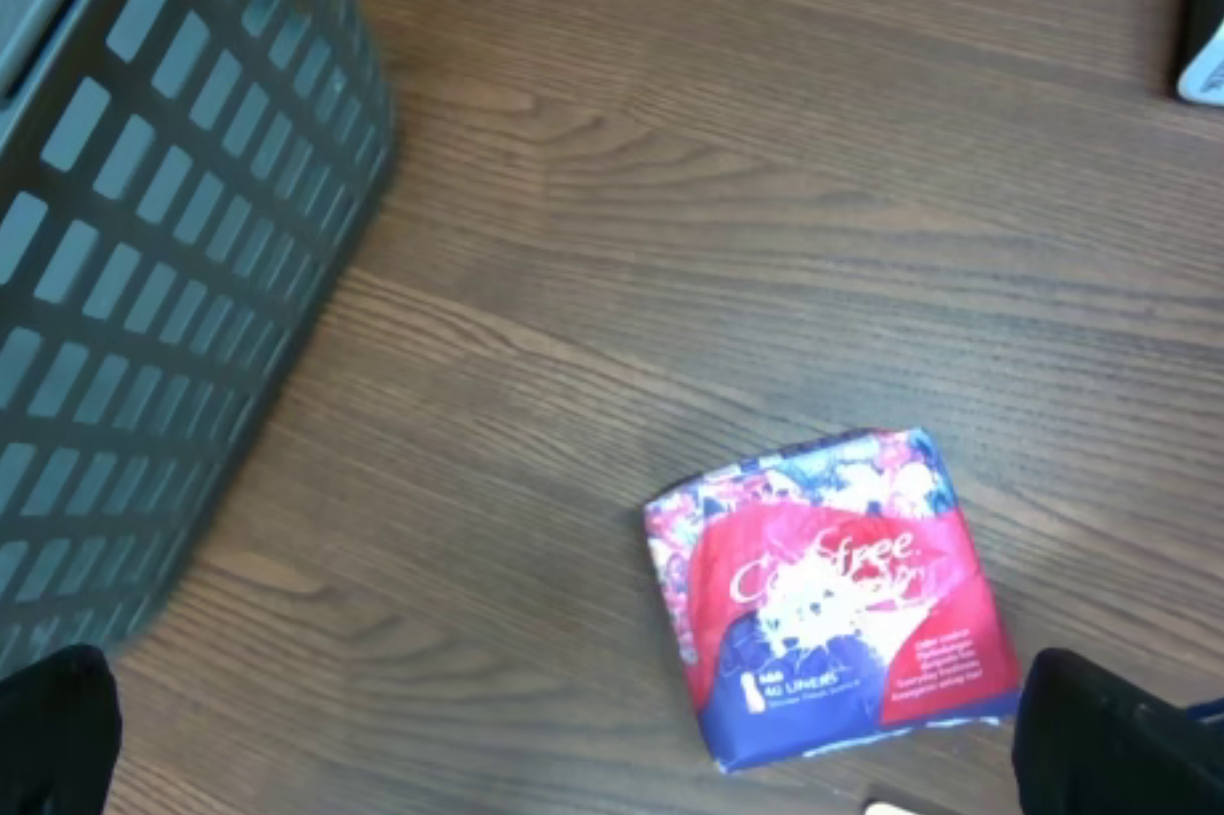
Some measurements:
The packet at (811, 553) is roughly 5.0 in across.
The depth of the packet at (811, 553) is 14.1 in.
